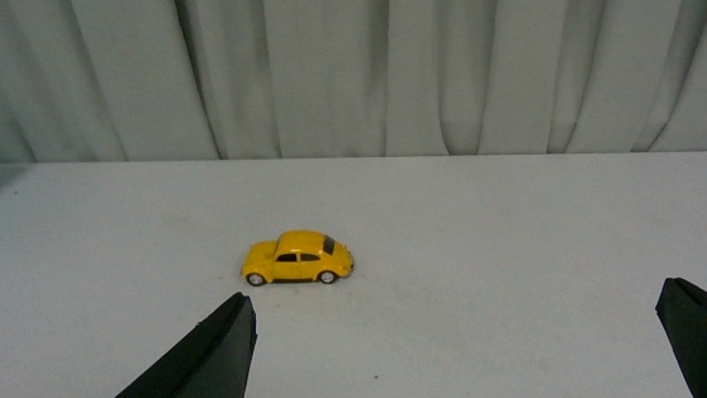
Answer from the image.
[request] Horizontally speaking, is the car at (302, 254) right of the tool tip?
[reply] no
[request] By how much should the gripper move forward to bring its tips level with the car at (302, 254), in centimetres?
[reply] Still 28cm.
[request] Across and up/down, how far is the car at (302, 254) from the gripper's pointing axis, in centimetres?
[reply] Move the gripper 9cm to the left and 21cm down.
